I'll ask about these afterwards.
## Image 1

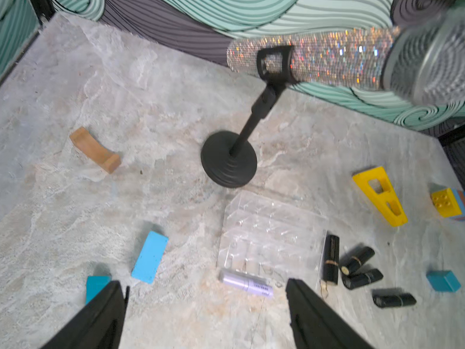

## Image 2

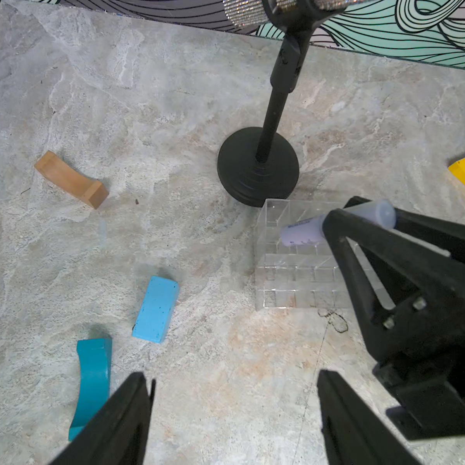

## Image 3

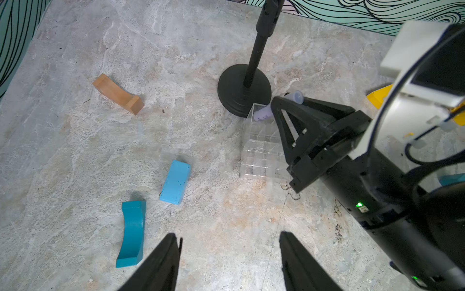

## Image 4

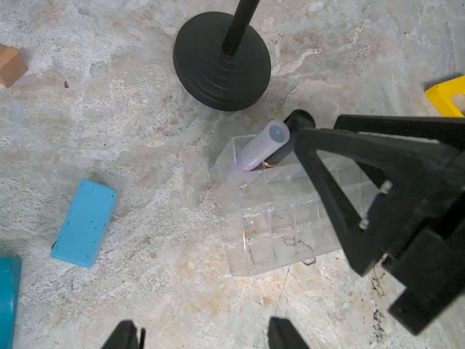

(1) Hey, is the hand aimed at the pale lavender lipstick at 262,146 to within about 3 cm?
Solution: no
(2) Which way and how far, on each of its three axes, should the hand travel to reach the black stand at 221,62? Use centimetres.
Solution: The move is 1.8 cm to the right, 4.8 cm up and 25.4 cm forward.
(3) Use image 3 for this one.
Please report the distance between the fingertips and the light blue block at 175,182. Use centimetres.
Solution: Around 16.6 cm to the light blue block at 175,182.
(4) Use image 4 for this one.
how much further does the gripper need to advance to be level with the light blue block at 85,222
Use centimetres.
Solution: About 11.1 cm, forward only.
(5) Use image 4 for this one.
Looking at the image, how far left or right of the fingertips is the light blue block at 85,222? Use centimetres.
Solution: Something like 8.8 cm to the left.
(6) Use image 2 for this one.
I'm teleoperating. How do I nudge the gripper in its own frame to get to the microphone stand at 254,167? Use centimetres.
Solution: Estimate: 2.7 cm to the right, 1.0 cm up and 27.7 cm forward.
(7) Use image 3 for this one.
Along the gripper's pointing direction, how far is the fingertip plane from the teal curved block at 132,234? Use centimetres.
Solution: 9.2 cm ahead.
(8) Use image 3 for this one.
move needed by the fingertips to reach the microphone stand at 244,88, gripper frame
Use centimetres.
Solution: Approximately 2.9 cm to the right, 4.2 cm up and 27.3 cm forward.
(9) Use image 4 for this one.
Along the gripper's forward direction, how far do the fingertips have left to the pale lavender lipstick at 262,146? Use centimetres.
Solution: 13.4 cm or so.
